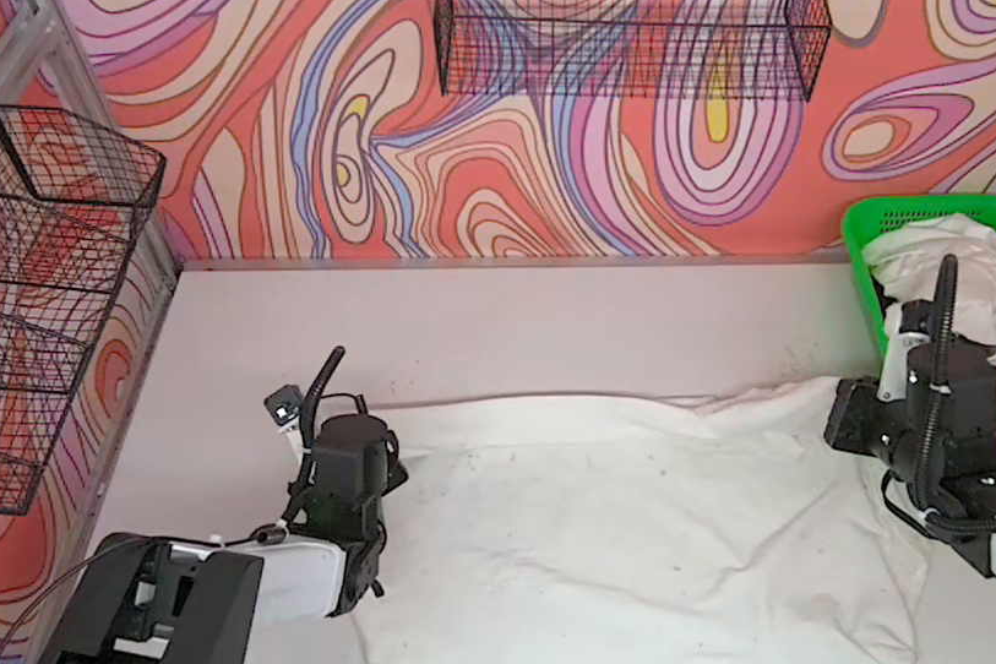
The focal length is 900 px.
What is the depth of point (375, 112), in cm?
110.7
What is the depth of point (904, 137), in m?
1.147
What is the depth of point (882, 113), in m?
1.117
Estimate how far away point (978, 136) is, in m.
1.143
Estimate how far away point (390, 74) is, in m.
1.070
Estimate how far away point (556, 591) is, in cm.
92.8
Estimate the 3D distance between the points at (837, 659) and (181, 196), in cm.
97.1
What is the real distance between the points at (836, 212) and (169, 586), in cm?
94.5
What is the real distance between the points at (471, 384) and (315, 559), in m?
0.468
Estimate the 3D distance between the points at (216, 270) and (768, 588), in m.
0.865
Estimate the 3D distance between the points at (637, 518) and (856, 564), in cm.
23.5
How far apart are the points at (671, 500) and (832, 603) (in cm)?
19.7
